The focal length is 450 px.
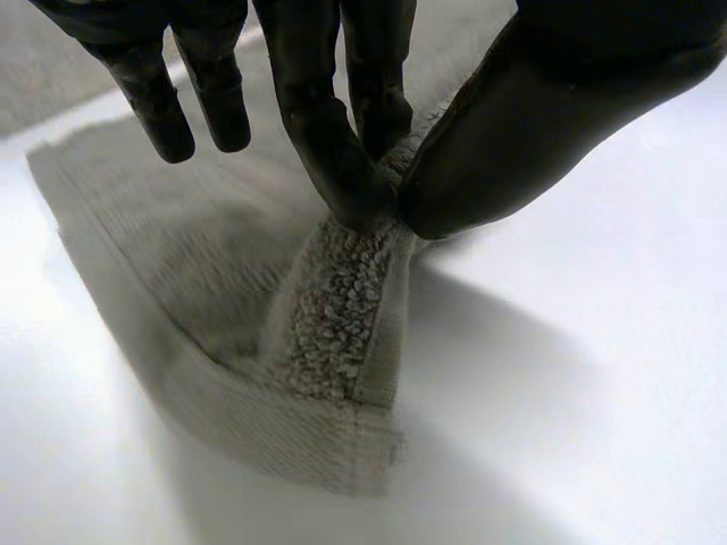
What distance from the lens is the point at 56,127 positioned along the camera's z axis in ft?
1.591

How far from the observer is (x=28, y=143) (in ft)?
1.515

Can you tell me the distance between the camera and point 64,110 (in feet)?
1.700

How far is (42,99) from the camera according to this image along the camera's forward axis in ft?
1.654
